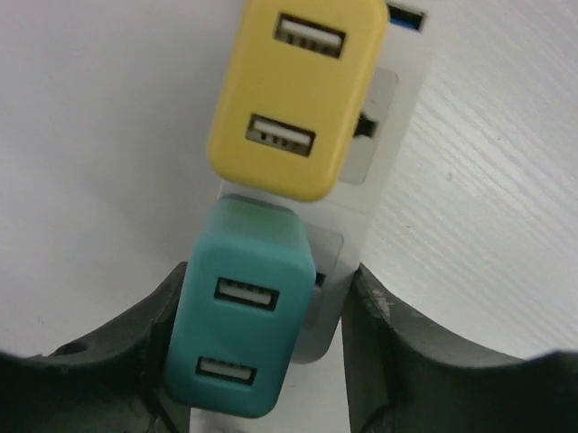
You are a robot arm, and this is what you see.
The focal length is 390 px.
Query: Depth of the spot at pixel x=329, y=64 from the viewer? Report lengths in centimetres. Answer in a sentence.
Result: From the look of it, the spot at pixel x=329, y=64 is 7.7 cm from the camera.
Query: Checking: how far is the spot at pixel x=433, y=148 from the spot at pixel x=97, y=18? Report lengths in centimetres. Answer in a sentence.
Result: The straight-line distance between the spot at pixel x=433, y=148 and the spot at pixel x=97, y=18 is 13.0 cm.
Query: what's the real distance the spot at pixel x=316, y=310 to the spot at pixel x=329, y=64
Report lengths in centimetres. Answer in a sentence.
Result: A straight line from the spot at pixel x=316, y=310 to the spot at pixel x=329, y=64 would be 7.4 cm long.
Query: Is the spot at pixel x=300, y=212 or is the spot at pixel x=433, y=148 the farther one from the camera? Answer in a sentence.
Result: Out of the spot at pixel x=300, y=212 and the spot at pixel x=433, y=148, the one further from the camera is the spot at pixel x=433, y=148.
Query: Given the spot at pixel x=316, y=310 and the spot at pixel x=402, y=160, return the one closer to the camera. Answer in a sentence.
Result: Between the spot at pixel x=402, y=160 and the spot at pixel x=316, y=310, the nearer to the camera turns out to be the spot at pixel x=316, y=310.
Query: The spot at pixel x=105, y=35 is how far from the camera? Report lengths in centimetres. Answer in a sentence.
Result: Along the camera's viewing axis, the spot at pixel x=105, y=35 is 13.7 cm out.
Query: Find the distance between the spot at pixel x=97, y=18 and the camera. Report lengths in centimetres. Answer in a sentence.
Result: From the viewpoint of this photo, the spot at pixel x=97, y=18 is 13.6 cm away.
Query: For the log: distance between the spot at pixel x=300, y=212 and the spot at pixel x=402, y=160? Report lengths in centimetres. Answer in a sentence.
Result: A straight line from the spot at pixel x=300, y=212 to the spot at pixel x=402, y=160 would be 5.5 cm long.
